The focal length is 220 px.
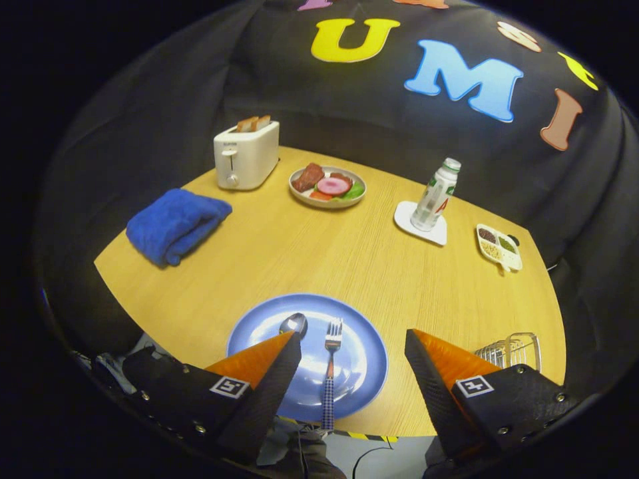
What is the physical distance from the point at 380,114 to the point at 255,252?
59.9 cm

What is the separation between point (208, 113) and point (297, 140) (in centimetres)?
54.0

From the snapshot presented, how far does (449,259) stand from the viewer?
1.344ft

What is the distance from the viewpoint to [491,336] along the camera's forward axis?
258 millimetres

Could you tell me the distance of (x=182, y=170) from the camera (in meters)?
0.956

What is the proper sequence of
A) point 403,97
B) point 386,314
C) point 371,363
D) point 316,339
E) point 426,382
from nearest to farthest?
point 426,382 → point 371,363 → point 316,339 → point 386,314 → point 403,97

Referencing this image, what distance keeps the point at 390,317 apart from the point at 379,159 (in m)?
0.618

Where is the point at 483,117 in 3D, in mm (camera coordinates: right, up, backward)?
(451, 429, -402)

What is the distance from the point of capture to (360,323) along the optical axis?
275mm

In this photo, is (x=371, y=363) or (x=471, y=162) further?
(x=471, y=162)

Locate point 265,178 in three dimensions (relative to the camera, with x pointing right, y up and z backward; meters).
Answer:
(-0.161, 0.199, -0.596)

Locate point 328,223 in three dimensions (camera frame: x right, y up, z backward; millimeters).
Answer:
(19, 42, -487)

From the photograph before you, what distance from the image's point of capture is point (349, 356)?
9.78 inches

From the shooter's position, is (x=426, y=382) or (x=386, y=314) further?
(x=386, y=314)

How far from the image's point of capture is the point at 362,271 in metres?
0.378

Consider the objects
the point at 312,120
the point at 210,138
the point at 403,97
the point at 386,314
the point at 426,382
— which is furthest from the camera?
the point at 210,138

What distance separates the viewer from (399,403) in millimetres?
191

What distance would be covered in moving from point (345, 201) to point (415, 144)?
356 millimetres

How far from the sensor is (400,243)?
44.6cm

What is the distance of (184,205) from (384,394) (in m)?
0.491

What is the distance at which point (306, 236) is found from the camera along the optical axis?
446 mm

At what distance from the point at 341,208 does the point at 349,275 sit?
0.753 feet
